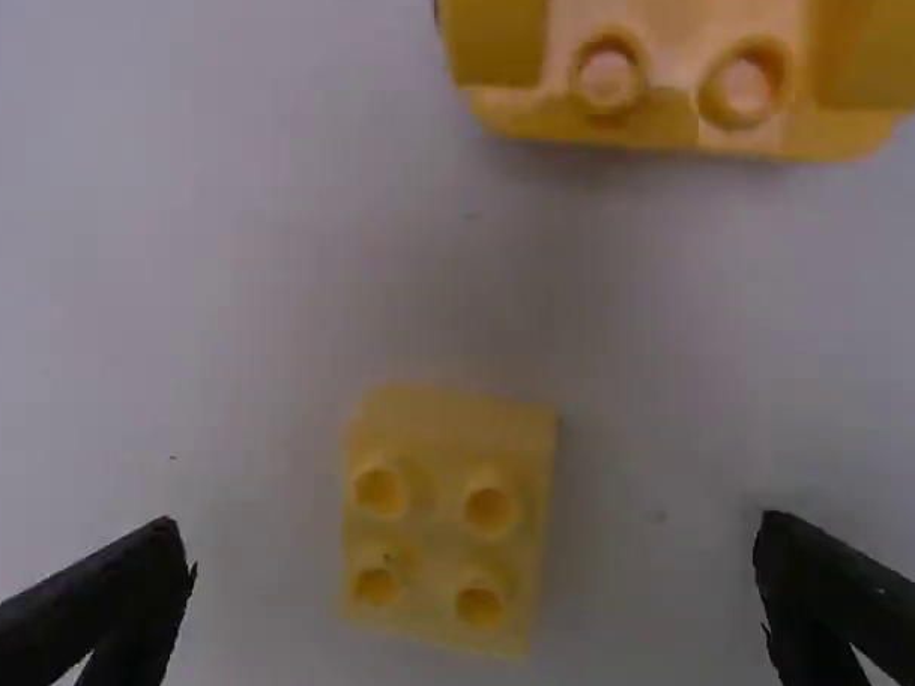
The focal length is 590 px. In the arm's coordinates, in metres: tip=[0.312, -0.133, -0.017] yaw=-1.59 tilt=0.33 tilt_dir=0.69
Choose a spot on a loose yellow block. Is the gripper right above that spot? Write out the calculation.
Loose yellow block: pixel (451, 550)
Going straight down, the gripper lands at: (474, 548)
Offset right in the image ≈ -0.002 m
Offset up in the image ≈ 0.003 m
Image right, in the arm's axes = (cos(yaw), sin(yaw)) = (cos(-1.59), sin(-1.59)) = (-0.019, -1.000)
Image up, in the arm's axes = (-sin(yaw), cos(yaw)) = (1.000, -0.019)
Move = offset right × image right + offset up × image up = -0.002 × (-0.019, -1.000) + 0.003 × (1.000, -0.019) = (0.003, 0.002) m
New position = tip + move = (0.312, -0.133) + (0.003, 0.002) = (0.315, -0.131) m
Distance to move = √(0.003² + 0.002²) = 0.004 m
Lined up (within 0.02 m)? 0.004 < 0.02, so yes
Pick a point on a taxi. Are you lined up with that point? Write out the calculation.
Taxi: pixel (670, 119)
Going straight down, the gripper lands at: (474, 548)
Offset right in the image ≈ 0.026 m
Offset up in the image ≈ 0.065 m
Image right, in the arm's axes = (cos(yaw), sin(yaw)) = (cos(-1.59), sin(-1.59)) = (-0.019, -1.000)
Image up, in the arm's axes = (-sin(yaw), cos(yaw)) = (1.000, -0.019)
Move = offset right × image right + offset up × image up = 0.026 × (-0.019, -1.000) + 0.065 × (1.000, -0.019) = (0.065, -0.027) m
New position = tip + move = (0.312, -0.133) + (0.065, -0.027) = (0.377, -0.160) m
Distance to move = √(0.065² + (-0.027)²) = 0.070 m
Lined up (within 0.02 m)? 0.070 ≥ 0.02, so no
